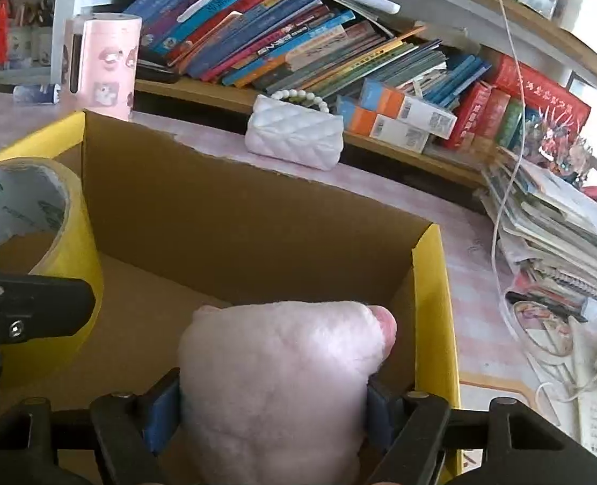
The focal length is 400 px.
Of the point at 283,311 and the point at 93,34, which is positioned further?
the point at 93,34

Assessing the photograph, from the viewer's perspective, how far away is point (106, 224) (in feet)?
0.916

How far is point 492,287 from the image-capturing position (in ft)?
1.439

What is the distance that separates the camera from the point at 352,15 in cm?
54.7

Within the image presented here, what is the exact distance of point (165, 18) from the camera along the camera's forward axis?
56.8cm

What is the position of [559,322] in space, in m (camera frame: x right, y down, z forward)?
(0.321, 0.088, 0.408)

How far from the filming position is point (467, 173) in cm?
62.4

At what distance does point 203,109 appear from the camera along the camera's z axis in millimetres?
604

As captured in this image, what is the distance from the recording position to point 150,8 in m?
0.558

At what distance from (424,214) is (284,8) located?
38.1cm

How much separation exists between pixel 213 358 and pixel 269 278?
0.168 meters

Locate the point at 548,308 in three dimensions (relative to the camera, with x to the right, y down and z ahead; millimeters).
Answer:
(312, 73, 423)

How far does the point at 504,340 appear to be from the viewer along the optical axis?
0.364 meters

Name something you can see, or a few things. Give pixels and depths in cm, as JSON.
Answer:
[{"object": "tape roll", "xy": [78, 225], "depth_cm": 12.0}, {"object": "pink plush toy", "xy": [276, 370], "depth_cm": 10.3}]

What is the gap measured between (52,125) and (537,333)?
0.487 meters

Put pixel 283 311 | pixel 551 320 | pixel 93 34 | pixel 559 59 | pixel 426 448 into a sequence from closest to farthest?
pixel 426 448 → pixel 283 311 → pixel 93 34 → pixel 551 320 → pixel 559 59

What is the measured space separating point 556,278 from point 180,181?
46.0cm

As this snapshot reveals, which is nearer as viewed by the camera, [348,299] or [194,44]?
[348,299]
